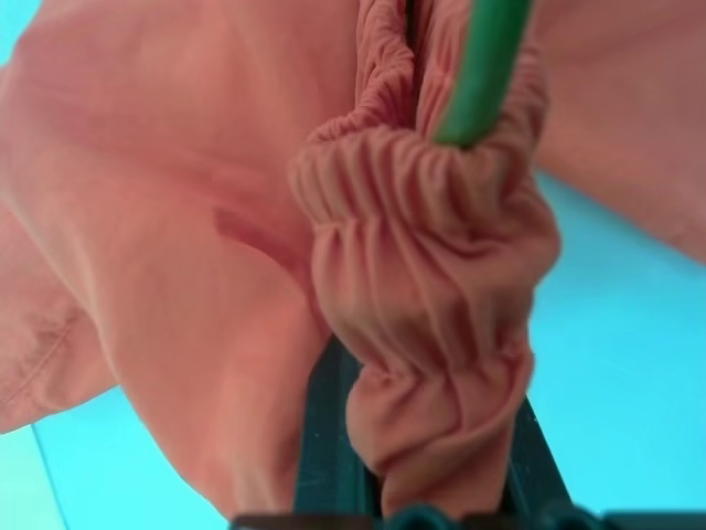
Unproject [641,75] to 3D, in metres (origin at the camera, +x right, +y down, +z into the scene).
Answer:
(0.089, -0.058, 0.133)

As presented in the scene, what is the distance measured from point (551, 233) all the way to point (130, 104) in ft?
0.36

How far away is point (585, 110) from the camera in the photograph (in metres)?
0.14

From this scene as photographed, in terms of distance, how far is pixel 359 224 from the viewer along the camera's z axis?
0.208 ft

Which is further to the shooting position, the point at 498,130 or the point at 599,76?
the point at 599,76

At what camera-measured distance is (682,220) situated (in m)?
0.14

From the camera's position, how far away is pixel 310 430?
63 mm

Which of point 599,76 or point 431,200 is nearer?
point 431,200

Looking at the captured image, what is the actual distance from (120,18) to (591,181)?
149mm

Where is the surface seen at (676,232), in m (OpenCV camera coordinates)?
(0.111, -0.010, 0.148)

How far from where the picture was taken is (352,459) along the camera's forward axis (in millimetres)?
59

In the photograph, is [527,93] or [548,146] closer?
[527,93]

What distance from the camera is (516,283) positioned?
63 millimetres

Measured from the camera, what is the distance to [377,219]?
0.207 ft

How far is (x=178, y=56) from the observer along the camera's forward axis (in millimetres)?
116

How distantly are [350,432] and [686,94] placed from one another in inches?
5.80

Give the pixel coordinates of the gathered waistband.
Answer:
[419,277]

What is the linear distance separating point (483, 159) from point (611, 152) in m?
0.10
